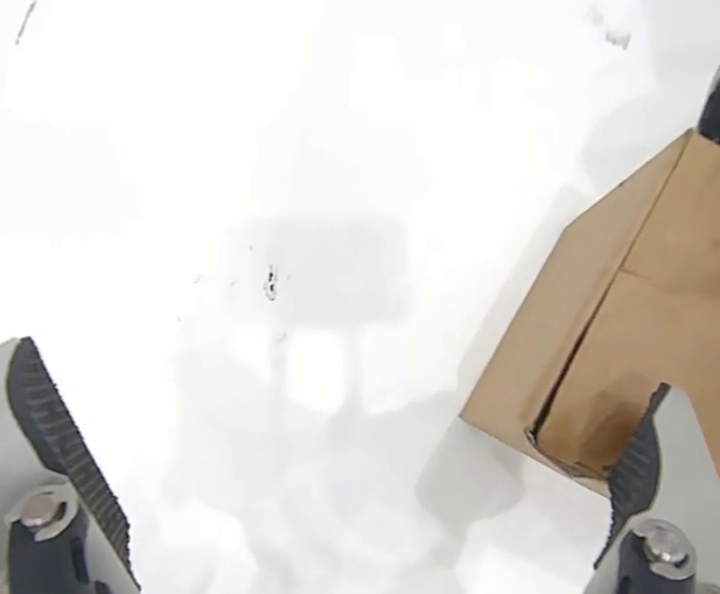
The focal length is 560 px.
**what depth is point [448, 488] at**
About 7.5in.

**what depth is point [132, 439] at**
About 7.7in.

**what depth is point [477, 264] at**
About 8.1in.

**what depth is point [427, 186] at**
About 8.3in.

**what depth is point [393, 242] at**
About 8.2in.

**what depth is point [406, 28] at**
About 8.7in.

